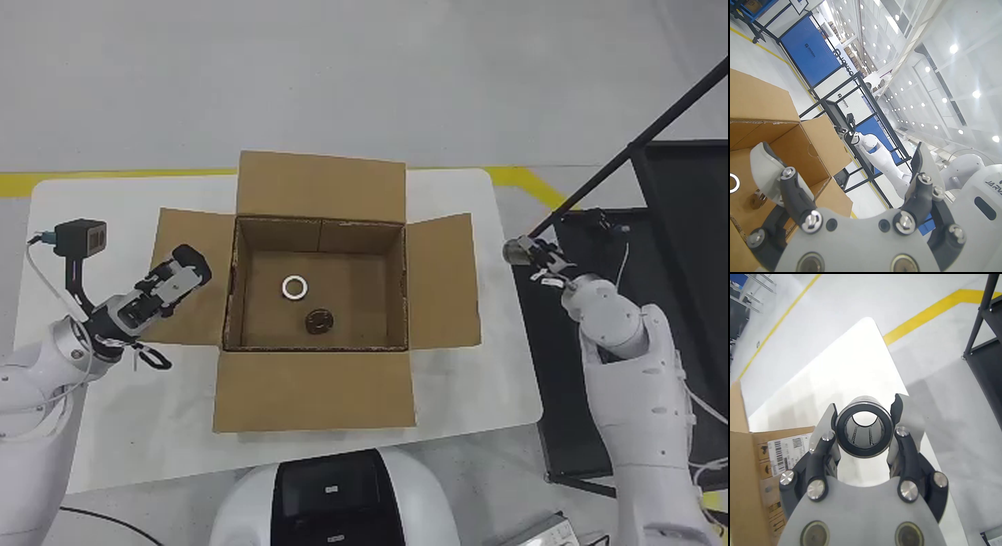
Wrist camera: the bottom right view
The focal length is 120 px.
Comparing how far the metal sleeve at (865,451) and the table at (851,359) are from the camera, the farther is the table.
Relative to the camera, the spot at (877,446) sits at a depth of 104mm.
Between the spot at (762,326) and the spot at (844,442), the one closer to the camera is the spot at (844,442).
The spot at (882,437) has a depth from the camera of 104mm.
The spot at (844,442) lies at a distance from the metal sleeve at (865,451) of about 19mm.
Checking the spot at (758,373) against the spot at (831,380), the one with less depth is the spot at (831,380).
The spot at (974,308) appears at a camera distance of 638mm.
